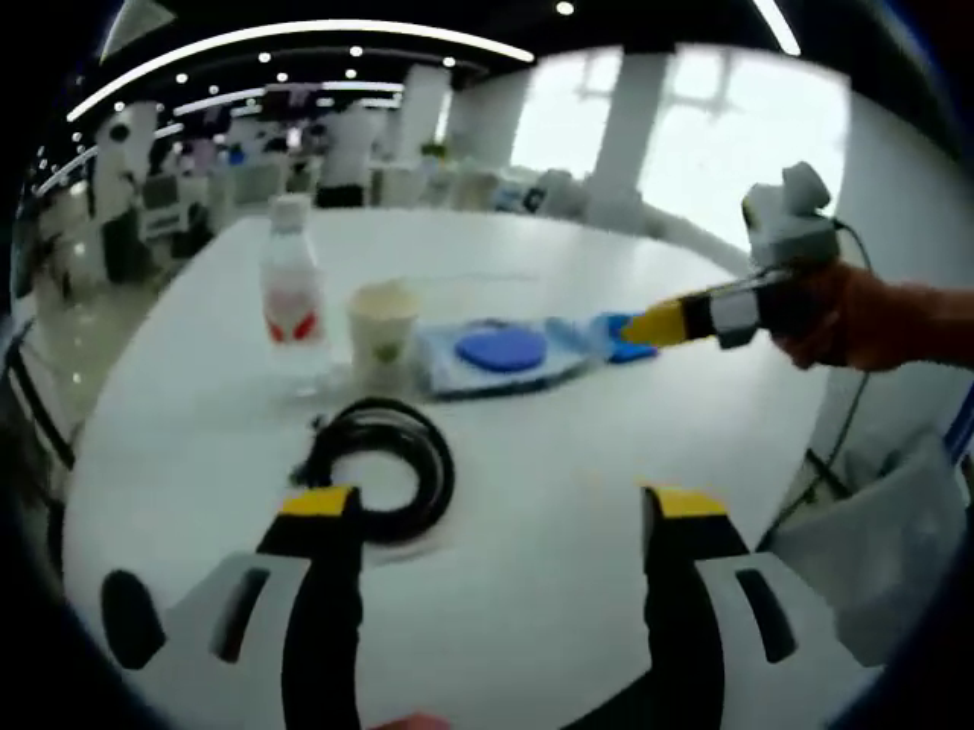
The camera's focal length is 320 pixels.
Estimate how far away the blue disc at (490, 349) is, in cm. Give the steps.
Physical size ≈ 10.5 cm
Opposite edges: (455, 349), (545, 349)
Apparent size = 545 - 455 = 90 px
Distance from the camera = focal length · physical size / apparent size = 320 · 10.5 / 90 = 37.3 cm
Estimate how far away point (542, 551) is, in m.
0.192
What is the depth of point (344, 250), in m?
0.573
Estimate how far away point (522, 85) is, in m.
3.409
